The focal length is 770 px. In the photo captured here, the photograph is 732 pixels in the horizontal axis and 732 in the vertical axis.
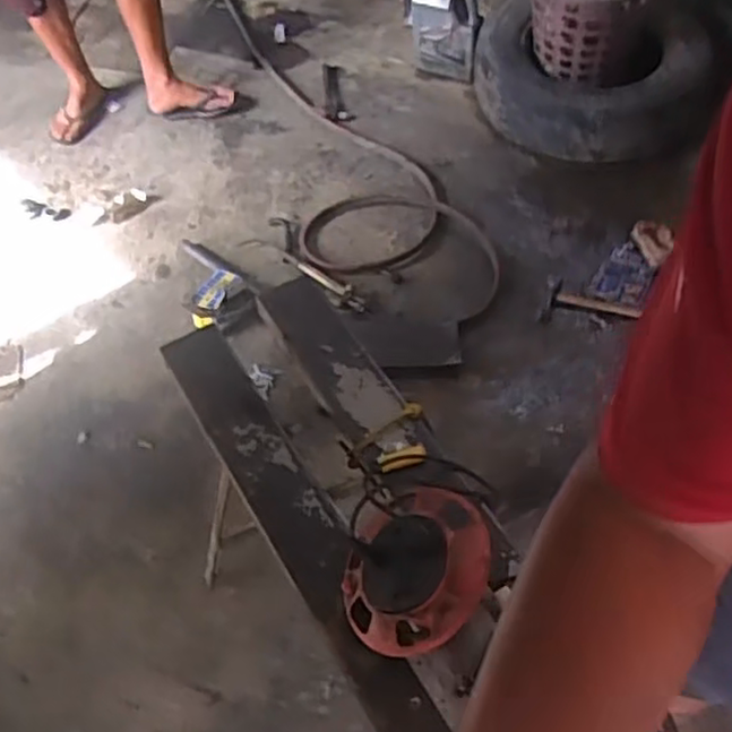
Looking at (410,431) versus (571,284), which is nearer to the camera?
(410,431)

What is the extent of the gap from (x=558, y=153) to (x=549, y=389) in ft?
2.598

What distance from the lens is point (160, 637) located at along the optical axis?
1.427 m

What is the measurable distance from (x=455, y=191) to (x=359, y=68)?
2.086 feet

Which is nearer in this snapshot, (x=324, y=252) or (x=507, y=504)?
(x=507, y=504)

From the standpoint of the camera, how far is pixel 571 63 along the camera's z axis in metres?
2.185

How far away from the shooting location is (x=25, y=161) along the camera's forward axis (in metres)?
2.210

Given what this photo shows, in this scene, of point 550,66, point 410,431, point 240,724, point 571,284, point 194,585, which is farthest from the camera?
point 550,66

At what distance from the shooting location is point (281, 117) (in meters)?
2.292

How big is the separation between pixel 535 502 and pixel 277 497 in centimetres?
64.1

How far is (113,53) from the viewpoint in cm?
245.2

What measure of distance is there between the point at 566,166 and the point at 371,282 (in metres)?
0.685

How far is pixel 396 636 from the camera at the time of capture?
854mm

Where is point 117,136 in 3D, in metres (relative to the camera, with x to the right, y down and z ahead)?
(-0.671, -0.618, 2.239)

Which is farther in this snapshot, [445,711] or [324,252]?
[324,252]

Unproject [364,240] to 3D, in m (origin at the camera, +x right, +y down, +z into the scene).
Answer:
(0.001, -0.319, 2.035)

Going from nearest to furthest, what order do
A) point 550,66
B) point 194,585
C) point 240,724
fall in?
point 240,724 → point 194,585 → point 550,66

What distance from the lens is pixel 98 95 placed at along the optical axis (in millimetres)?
2278

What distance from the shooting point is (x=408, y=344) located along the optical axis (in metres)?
1.767

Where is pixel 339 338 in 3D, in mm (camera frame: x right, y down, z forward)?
(-38, -40, 1208)

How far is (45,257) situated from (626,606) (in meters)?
1.924

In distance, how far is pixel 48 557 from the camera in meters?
1.530

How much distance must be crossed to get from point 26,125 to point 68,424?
0.998 metres
